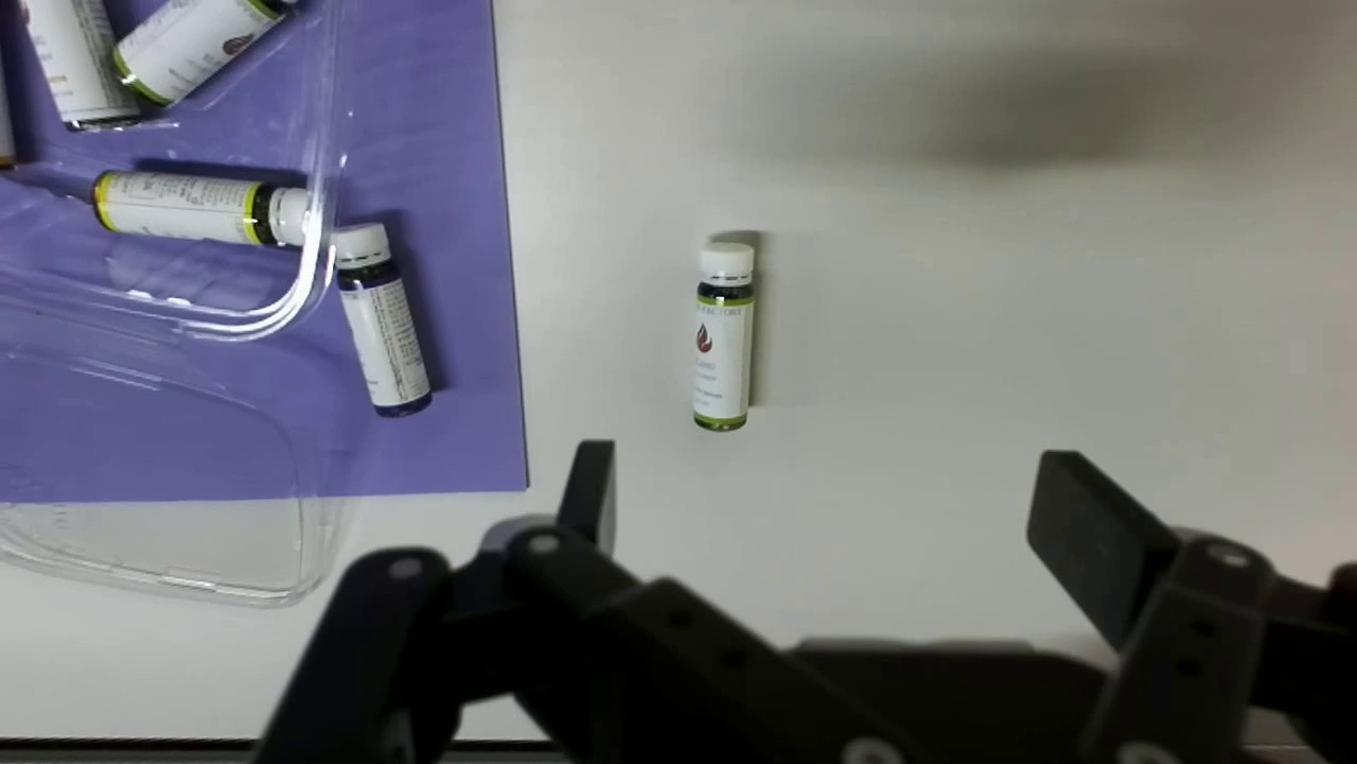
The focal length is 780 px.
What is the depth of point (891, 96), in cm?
30.8
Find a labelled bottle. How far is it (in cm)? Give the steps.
Location: (166, 205)
Edges: (93, 198), (305, 218)
Apparent span = √((305 - 93)² + (218 - 198)²) = 213 px
Real span ≈ 7.7 cm
Distance = focal length · real span / apparent span = 780 · 7.7 / 213 = 28.2 cm
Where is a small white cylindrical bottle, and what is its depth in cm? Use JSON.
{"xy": [58, 44], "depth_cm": 26.9}
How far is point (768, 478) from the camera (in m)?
0.371
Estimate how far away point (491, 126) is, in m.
0.306
